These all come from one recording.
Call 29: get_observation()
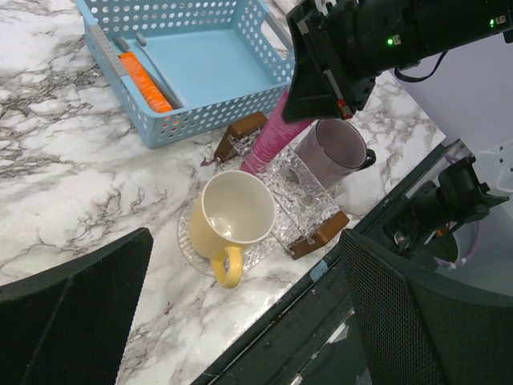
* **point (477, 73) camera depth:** 68.0 centimeters
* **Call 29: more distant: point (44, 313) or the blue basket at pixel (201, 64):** The blue basket at pixel (201, 64)
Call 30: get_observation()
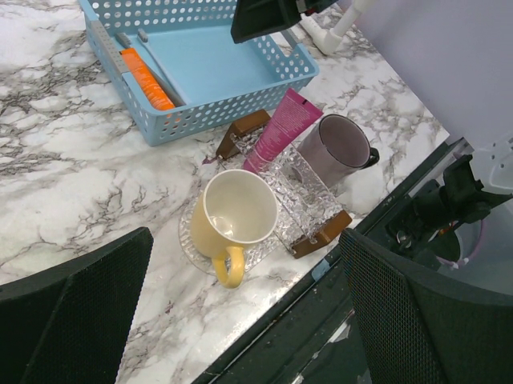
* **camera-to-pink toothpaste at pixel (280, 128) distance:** 36.2 centimeters
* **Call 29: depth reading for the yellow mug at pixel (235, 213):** 38.8 centimeters
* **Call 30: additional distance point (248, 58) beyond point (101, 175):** 19.0 centimeters
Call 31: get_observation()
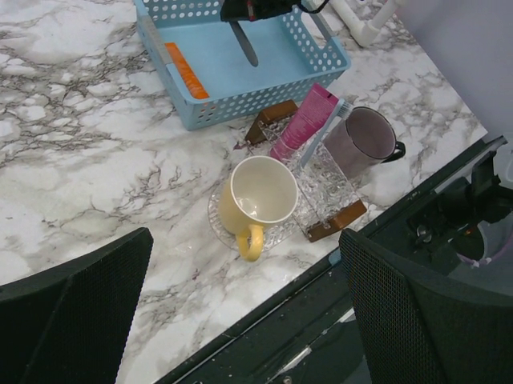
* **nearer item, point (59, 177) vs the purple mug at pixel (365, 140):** Point (59, 177)
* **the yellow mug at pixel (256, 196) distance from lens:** 42.8 centimeters
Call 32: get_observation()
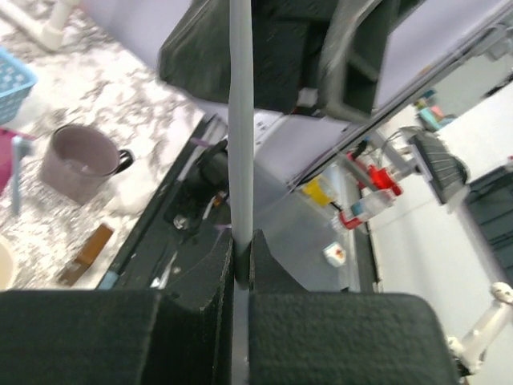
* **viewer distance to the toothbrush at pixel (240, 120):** 10.5 centimeters
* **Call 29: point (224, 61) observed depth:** 55.0 centimeters
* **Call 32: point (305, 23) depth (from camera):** 17.0 centimeters
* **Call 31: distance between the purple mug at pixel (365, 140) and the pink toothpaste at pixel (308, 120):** 17.3 centimeters
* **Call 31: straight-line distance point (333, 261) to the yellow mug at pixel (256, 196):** 15.7 centimeters
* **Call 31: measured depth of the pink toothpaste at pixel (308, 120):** 38.7 centimeters
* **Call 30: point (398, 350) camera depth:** 8.9 centimeters
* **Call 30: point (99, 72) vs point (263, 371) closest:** Point (263, 371)
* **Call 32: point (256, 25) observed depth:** 17.2 centimeters
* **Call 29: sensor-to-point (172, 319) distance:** 34.4 centimeters
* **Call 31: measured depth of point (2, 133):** 37.5 centimeters
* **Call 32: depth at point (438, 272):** 234.0 centimeters
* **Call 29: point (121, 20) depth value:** 45.1 centimeters
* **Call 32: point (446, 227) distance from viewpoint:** 245.7 centimeters
